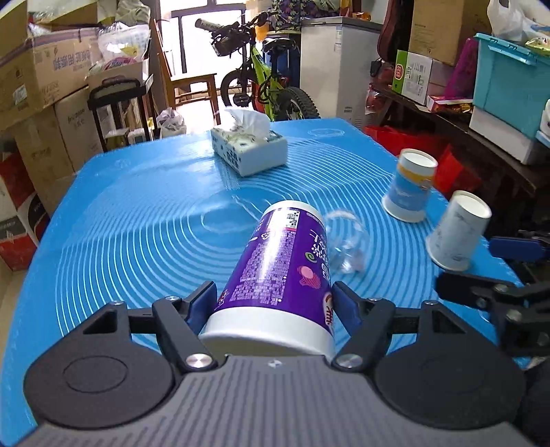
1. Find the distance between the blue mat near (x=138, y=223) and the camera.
Roughly 12.7 inches
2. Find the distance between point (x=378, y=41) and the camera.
Roughly 39.2 inches
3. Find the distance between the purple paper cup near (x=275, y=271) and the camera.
Roughly 4.7 inches
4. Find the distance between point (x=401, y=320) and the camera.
Roughly 3.5 inches
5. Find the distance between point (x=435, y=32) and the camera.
Roughly 26.1 inches
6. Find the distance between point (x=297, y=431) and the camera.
Roughly 1.5 inches
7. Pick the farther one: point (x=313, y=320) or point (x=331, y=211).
Point (x=331, y=211)
